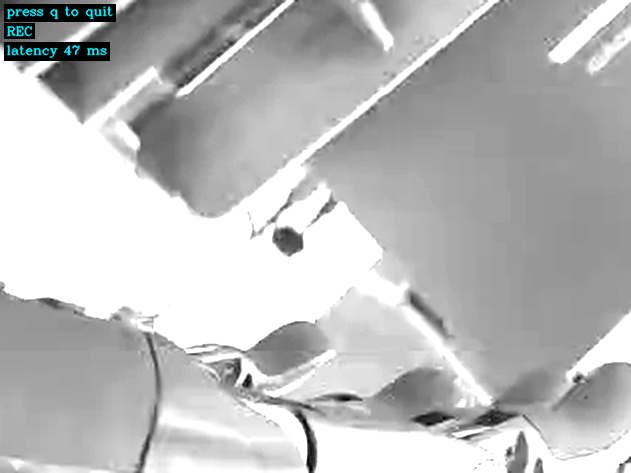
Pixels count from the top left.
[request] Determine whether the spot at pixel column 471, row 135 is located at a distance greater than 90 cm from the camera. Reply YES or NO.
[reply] NO
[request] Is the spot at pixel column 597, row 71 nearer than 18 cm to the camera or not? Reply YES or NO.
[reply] NO
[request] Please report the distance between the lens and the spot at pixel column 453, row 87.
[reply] ~49.9 cm
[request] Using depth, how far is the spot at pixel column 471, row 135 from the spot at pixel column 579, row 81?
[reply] ~6.6 cm
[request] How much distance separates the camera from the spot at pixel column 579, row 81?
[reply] ~44.9 cm
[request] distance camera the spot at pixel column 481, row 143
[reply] ~46.4 cm
